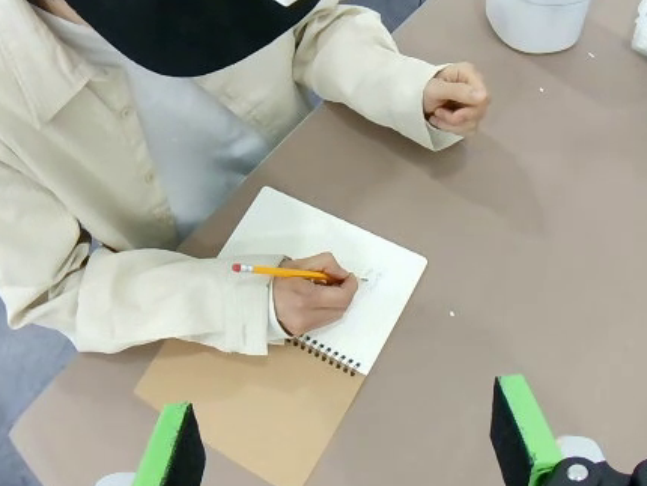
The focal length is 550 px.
Out of the point at (38, 239) and the point at (495, 32), the one further from the camera is the point at (495, 32).
The range from the camera to the point at (324, 358) is 54.4 centimetres.
The picture puts the yellow pencil at (283, 273) at a depth of 50.7 centimetres.
Taking the point at (21, 83) as the reference, the point at (587, 69) is farther away by 21.9 centimetres.
